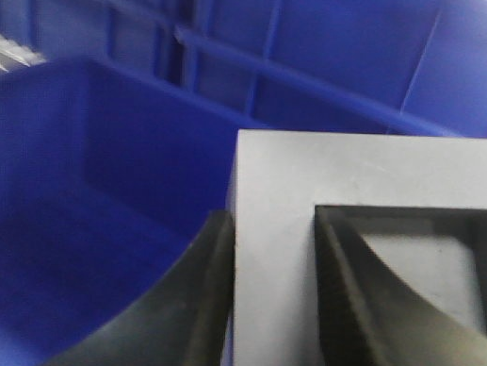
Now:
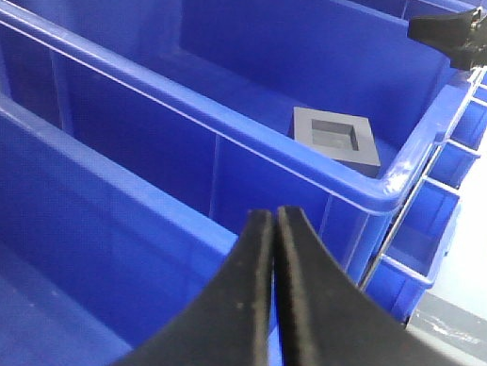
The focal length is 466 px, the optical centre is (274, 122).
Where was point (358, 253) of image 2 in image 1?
out of view
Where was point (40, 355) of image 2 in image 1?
out of view
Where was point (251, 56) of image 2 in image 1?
[180, 202]
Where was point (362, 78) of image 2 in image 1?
hidden
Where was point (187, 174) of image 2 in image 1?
out of view
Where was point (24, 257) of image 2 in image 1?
out of view
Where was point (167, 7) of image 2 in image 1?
[63, 133]
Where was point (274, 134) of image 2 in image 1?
out of view
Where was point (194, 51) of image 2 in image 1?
[104, 187]
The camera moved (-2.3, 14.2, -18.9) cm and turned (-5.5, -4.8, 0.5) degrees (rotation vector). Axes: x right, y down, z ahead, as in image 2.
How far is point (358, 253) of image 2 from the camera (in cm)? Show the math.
Match in image 1: out of view, so can't triangulate
Depth by eye: about 33.7 cm
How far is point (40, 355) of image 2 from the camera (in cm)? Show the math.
Match in image 1: out of view, so can't triangulate
Depth by eye: about 34.5 cm
